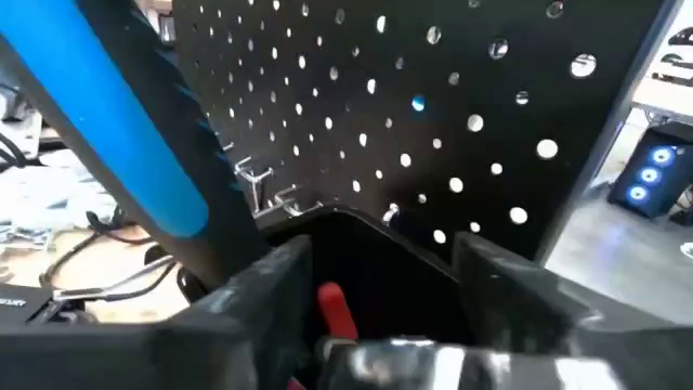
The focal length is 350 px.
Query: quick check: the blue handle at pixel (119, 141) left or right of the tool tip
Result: left
